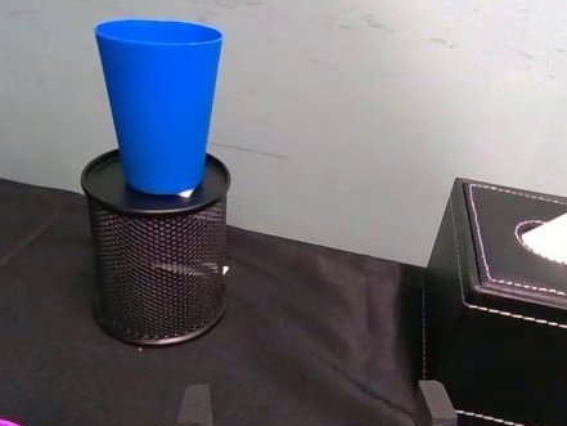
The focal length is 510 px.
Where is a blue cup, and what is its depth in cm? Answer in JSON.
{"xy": [161, 104], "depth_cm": 23.9}
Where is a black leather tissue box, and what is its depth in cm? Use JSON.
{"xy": [561, 324], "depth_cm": 23.2}
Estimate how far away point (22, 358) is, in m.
0.293
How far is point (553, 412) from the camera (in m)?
0.261
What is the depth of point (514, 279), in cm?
24.6
